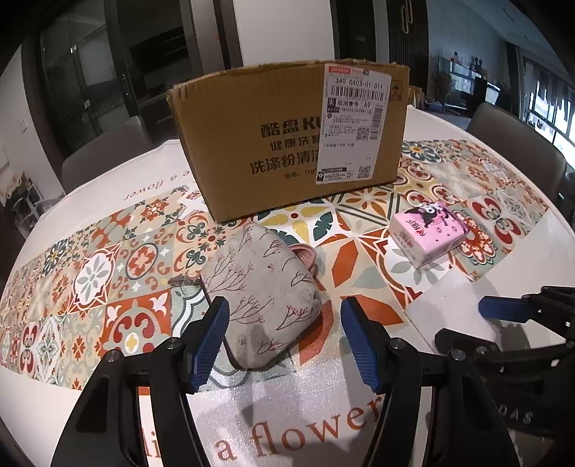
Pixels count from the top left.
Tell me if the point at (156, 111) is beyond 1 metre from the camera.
Yes
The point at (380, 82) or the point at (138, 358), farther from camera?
The point at (380, 82)
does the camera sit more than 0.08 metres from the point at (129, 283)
Yes
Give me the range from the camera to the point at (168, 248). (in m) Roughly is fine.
About 0.22 metres
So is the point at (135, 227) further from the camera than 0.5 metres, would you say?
No
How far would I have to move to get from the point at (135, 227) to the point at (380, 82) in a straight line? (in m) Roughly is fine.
About 0.34 metres
